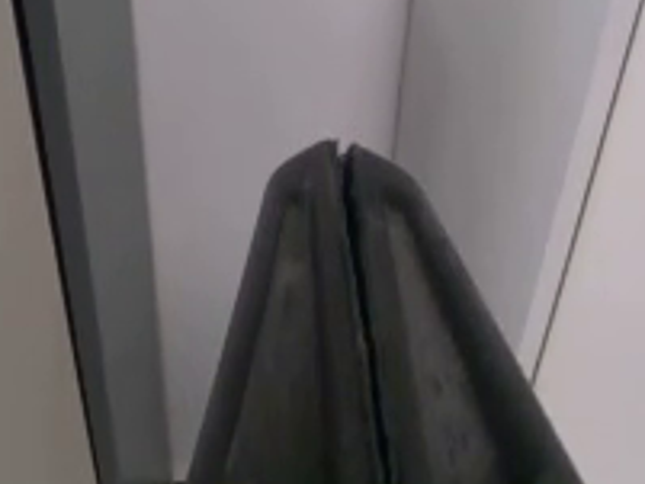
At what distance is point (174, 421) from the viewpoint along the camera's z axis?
92.8cm

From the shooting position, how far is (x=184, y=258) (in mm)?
797

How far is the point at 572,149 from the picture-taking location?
386 mm

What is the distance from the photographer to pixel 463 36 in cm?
53.1

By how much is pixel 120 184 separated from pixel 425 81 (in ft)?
0.63

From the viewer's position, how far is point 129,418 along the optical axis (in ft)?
1.85

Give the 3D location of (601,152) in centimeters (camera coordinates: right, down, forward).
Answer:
(10.1, -3.3, 38.6)

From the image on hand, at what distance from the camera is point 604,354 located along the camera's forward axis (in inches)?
18.16

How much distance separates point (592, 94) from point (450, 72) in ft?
0.63

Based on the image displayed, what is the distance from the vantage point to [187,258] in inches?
31.37

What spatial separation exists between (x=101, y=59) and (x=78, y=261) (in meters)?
0.11

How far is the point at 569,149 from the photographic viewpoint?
1.274ft

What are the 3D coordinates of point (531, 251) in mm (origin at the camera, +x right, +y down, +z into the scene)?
(85, 4, 435)

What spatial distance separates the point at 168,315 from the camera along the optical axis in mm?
837

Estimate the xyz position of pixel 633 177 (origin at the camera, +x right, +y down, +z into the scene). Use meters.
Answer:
(0.115, -0.024, 0.395)

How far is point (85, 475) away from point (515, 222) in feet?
0.77

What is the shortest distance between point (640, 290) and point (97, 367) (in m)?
0.23
